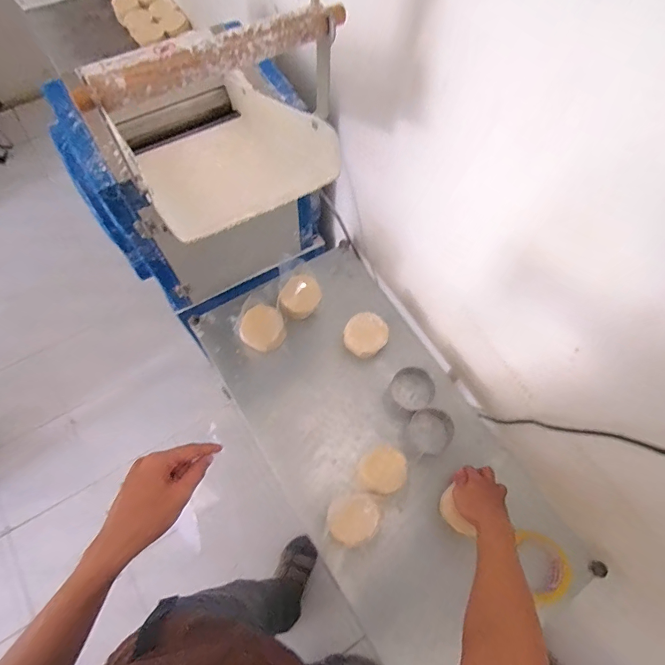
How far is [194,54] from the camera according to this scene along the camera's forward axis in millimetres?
370

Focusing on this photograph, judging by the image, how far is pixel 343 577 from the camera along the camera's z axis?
2.145ft

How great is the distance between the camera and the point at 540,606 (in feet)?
2.10

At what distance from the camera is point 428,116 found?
1.821ft

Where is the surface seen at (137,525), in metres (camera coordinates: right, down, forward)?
(-0.197, 0.196, 0.400)

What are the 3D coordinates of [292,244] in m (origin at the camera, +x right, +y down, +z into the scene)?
(-0.094, -0.207, 0.962)

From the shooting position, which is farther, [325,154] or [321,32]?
[325,154]

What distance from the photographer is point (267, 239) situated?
90.2 centimetres

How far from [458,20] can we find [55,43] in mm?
1354

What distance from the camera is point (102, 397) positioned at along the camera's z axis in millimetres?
1526

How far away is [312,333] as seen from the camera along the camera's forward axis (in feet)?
2.74

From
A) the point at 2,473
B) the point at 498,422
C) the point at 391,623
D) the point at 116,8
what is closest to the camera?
the point at 391,623

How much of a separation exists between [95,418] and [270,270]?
1019 mm

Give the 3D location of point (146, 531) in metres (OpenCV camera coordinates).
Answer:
(-0.190, 0.204, 0.405)

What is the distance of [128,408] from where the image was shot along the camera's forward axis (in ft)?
5.00

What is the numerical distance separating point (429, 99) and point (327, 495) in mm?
633

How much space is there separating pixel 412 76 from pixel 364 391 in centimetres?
51.9

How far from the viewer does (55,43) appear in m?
1.24

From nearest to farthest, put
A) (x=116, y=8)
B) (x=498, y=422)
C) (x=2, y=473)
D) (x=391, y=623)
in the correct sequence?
(x=391, y=623) < (x=498, y=422) < (x=116, y=8) < (x=2, y=473)

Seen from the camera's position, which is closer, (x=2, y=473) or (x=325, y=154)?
(x=325, y=154)

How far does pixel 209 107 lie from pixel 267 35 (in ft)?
1.54

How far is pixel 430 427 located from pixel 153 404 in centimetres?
117.8

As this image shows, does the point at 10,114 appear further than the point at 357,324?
Yes
